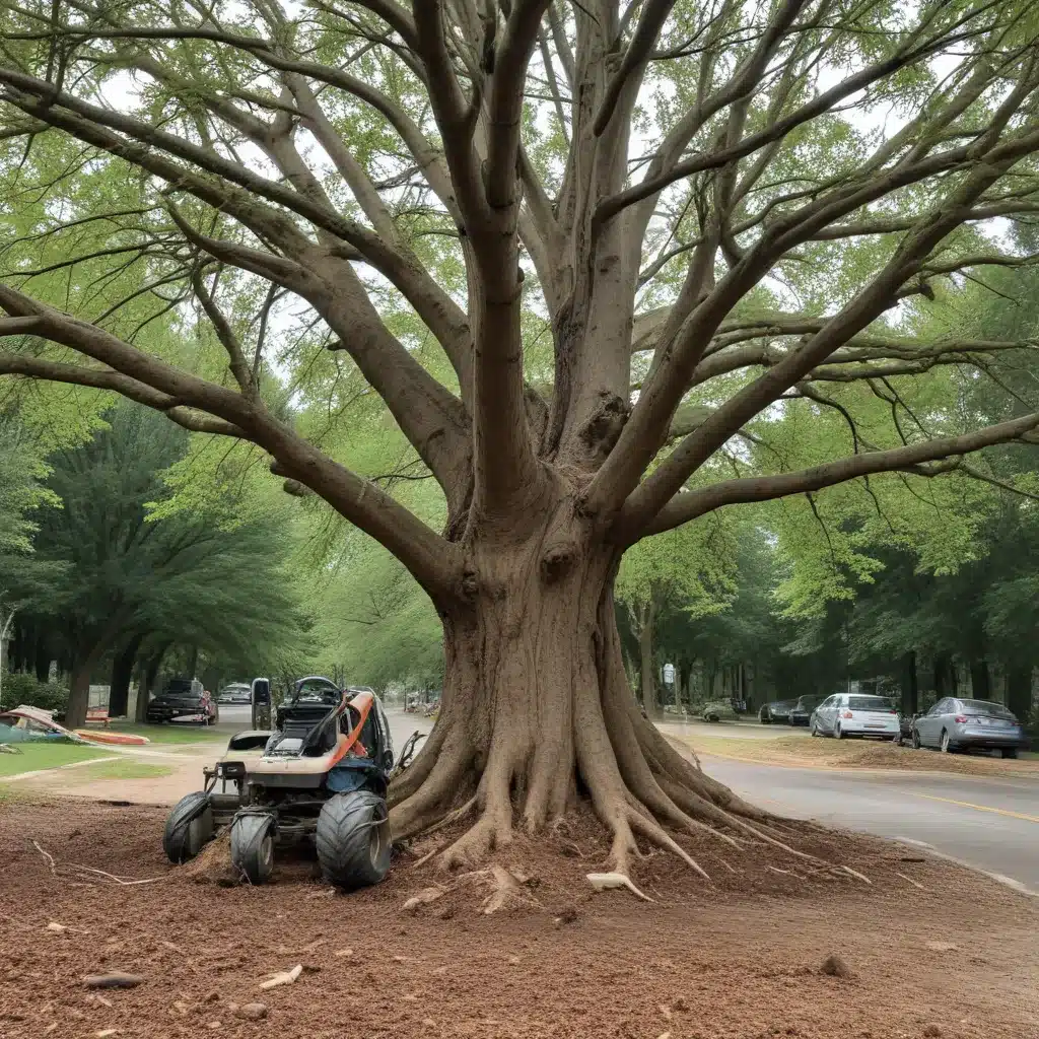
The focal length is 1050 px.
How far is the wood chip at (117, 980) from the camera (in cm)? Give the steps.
Endpoints: (83, 981), (144, 980)
True size ≈ 27.8 cm
Size in pixels = √((144 − 83)² + (981 − 980)²) = 61 px
Distance = focal length × true size ÷ size in pixels = 1050 × 27.8 ÷ 61 = 478.5 cm
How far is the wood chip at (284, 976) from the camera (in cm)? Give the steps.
Endpoints: (260, 988), (303, 971)
True size ≈ 21.6 cm
Size in pixels = √((303 − 260)² + (988 − 971)²) = 46 px
Distance = focal length × true size ÷ size in pixels = 1050 × 21.6 ÷ 46 = 493.0 cm
